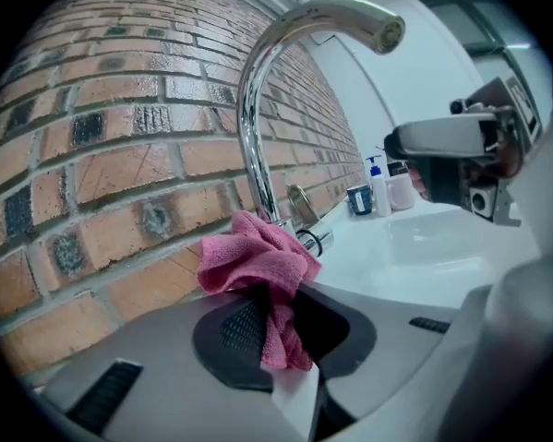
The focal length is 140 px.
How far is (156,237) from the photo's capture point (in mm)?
115

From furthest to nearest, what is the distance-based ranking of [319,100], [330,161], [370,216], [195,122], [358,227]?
[319,100] → [330,161] → [370,216] → [358,227] → [195,122]

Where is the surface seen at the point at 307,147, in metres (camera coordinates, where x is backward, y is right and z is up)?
(-0.363, 0.090, 0.212)

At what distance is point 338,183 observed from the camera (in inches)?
19.57

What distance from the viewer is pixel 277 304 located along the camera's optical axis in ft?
0.31

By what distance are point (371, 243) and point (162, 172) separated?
377mm

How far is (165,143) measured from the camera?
4.88 inches

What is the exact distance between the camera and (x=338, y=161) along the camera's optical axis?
0.55 m

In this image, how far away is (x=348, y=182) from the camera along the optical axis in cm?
61.2

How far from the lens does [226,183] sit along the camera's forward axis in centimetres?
18.0

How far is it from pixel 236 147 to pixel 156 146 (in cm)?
11.3

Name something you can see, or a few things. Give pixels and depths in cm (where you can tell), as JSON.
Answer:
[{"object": "cloth", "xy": [258, 263]}, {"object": "faucet", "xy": [258, 164], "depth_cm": 12.1}]

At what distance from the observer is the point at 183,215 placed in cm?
13.7

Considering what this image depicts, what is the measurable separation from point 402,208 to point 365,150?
109.4 cm

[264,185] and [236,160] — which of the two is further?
[236,160]

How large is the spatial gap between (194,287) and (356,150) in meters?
1.35

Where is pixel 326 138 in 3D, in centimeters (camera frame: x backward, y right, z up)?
(-49.4, 20.2, 33.4)

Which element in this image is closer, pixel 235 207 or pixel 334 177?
pixel 235 207
